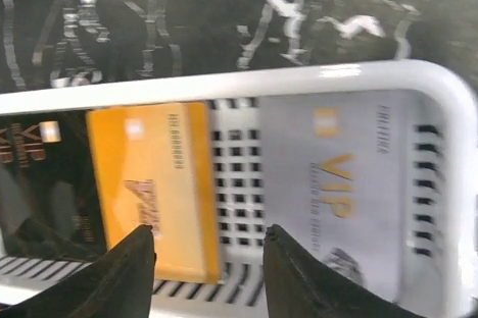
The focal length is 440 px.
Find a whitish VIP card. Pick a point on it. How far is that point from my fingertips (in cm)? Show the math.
Where the fingertips would meet: pixel (207, 232), depth: about 14.9 cm
Whitish VIP card: pixel (334, 141), depth: about 17.5 cm
Ahead = object depth - fingertip depth = 17.5 - 14.9 = 2.6 cm
Right of the fingertips: about 5.0 cm
Down from the fingertips: about -3.3 cm
Straight-line distance = sqrt(ahead^2 + right^2 + down^2) = sqrt(2.6^2 + 5.0^2 + (-3.3)^2) = 6.5 cm
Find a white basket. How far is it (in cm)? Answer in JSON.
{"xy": [213, 311], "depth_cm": 19.1}
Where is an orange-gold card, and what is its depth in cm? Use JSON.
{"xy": [150, 138], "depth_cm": 20.5}
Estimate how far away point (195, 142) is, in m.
0.197
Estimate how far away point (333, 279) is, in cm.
9.5
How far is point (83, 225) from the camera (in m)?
0.244
